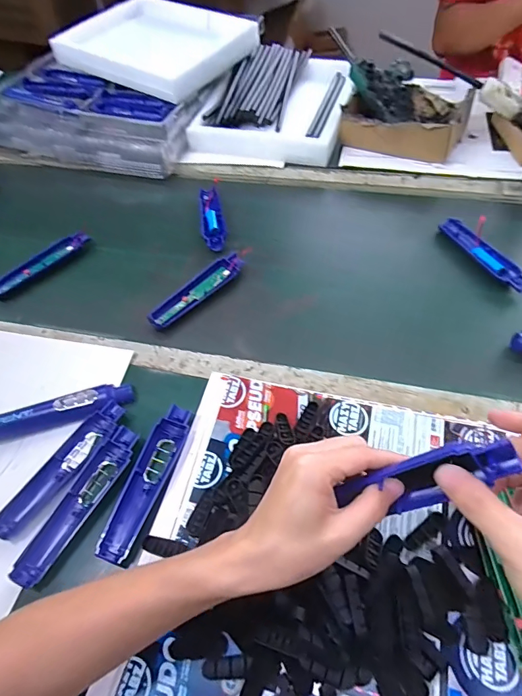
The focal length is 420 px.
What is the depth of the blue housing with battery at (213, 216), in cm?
71.9
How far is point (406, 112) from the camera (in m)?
0.76
